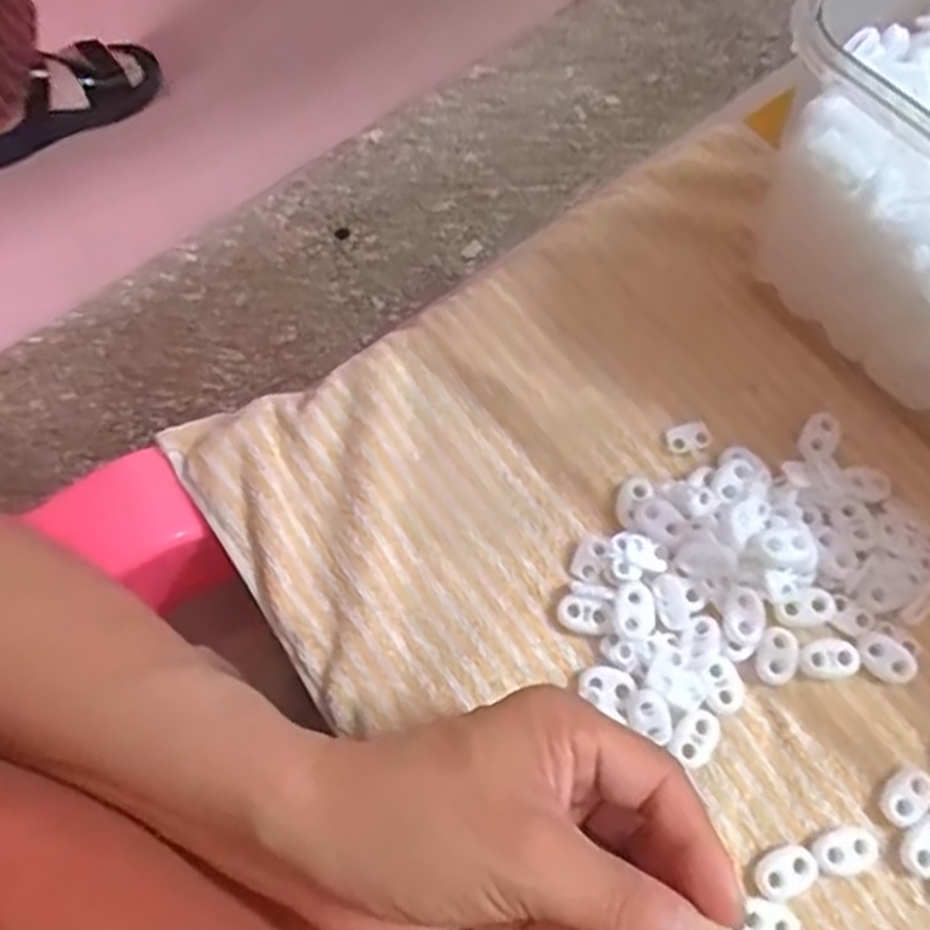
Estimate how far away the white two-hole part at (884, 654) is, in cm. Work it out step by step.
Edge pixels: (859, 638), (913, 678)
Actual span ≈ 2.6 cm
Apparent span = √((913 - 859)² + (678 - 638)²) = 67 px
Focal length ≈ 820 px
Depth = focal length × actual span / apparent span = 820 × 2.6 / 67 = 31.8 cm
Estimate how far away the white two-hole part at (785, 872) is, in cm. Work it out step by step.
Edge pixels: (752, 872), (818, 872)
Actual span ≈ 2.4 cm
Apparent span = 818 - 752 = 66 px
Depth = focal length × actual span / apparent span = 820 × 2.4 / 66 = 29.8 cm
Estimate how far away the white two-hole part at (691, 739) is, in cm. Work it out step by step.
Edge pixels: (709, 712), (683, 764)
Actual span ≈ 2.2 cm
Apparent span = √((709 - 683)² + (764 - 712)²) = 58 px
Depth = focal length × actual span / apparent span = 820 × 2.2 / 58 = 31.1 cm
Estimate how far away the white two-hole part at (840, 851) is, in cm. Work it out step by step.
Edge pixels: (811, 851), (879, 851)
Actual span ≈ 2.5 cm
Apparent span = 879 - 811 = 68 px
Depth = focal length × actual span / apparent span = 820 × 2.5 / 68 = 30.1 cm
